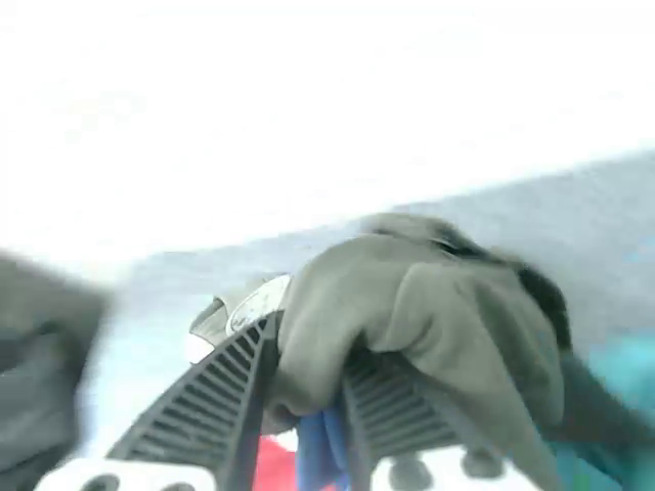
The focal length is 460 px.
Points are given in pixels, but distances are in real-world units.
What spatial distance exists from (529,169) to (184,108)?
34.0 centimetres

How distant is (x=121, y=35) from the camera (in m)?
0.355

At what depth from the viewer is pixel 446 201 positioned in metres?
0.486

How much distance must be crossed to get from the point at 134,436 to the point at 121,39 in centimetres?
35.8

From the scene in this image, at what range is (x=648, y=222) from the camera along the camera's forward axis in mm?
392

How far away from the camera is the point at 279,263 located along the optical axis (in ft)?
1.695

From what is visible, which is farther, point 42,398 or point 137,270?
point 137,270

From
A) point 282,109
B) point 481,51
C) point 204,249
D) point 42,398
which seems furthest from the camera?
point 204,249

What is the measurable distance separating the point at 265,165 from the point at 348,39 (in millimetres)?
154

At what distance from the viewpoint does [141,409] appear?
1.553ft

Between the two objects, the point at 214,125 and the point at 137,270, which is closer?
the point at 214,125

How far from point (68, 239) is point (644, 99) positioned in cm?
62.9

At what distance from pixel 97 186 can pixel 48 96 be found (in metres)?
0.112

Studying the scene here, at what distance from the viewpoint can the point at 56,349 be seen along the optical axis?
58.1 cm

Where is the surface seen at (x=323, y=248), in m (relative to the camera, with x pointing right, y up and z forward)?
(-0.001, -0.002, 0.506)

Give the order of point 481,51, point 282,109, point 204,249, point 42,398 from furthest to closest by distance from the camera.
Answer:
point 204,249
point 42,398
point 282,109
point 481,51

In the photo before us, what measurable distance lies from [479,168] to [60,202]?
45.1 centimetres

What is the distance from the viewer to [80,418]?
1.628 ft

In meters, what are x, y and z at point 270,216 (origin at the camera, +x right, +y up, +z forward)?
(-0.063, 0.035, 0.530)

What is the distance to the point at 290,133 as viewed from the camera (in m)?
0.435

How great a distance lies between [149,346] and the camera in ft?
1.699

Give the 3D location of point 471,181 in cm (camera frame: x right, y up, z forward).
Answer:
(15.4, 6.8, 48.8)

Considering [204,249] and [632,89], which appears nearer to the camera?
[632,89]
